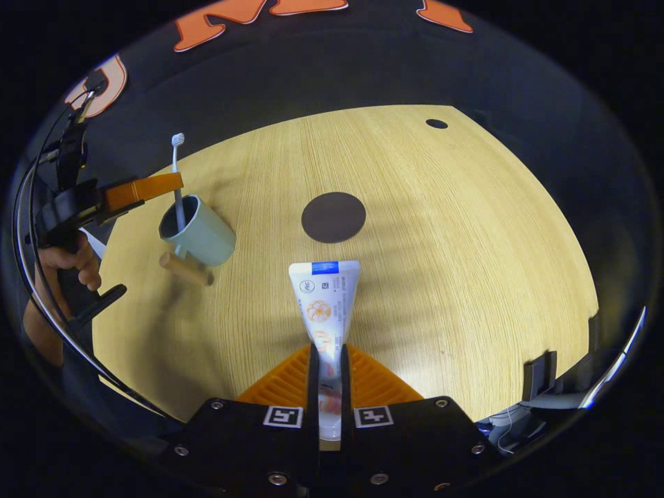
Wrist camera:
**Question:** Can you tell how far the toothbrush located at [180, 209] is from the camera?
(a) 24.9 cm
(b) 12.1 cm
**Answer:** (a) 24.9 cm

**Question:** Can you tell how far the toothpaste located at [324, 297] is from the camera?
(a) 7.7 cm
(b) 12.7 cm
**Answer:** (b) 12.7 cm

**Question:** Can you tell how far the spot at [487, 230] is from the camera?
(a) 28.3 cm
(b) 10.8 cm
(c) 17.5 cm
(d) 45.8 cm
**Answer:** (a) 28.3 cm

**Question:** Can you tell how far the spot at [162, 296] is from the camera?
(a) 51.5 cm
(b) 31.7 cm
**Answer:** (b) 31.7 cm

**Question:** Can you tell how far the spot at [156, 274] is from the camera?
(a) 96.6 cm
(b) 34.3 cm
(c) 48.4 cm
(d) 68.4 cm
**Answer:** (b) 34.3 cm

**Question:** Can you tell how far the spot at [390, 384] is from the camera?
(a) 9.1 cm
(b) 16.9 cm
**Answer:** (a) 9.1 cm

